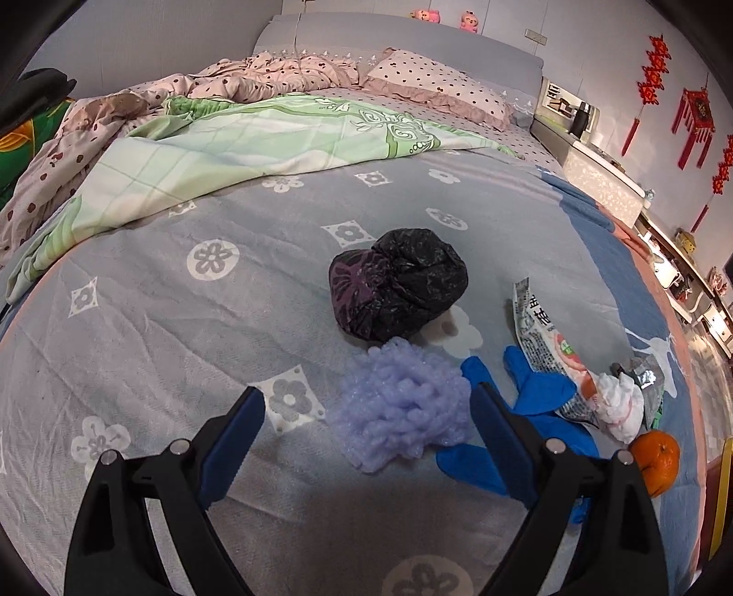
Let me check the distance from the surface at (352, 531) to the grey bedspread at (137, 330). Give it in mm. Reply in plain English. ~180 millimetres
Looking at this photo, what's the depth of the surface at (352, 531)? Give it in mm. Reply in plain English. Somewhere near 102 millimetres.
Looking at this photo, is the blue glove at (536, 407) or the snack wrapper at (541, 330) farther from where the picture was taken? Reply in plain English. That's the snack wrapper.
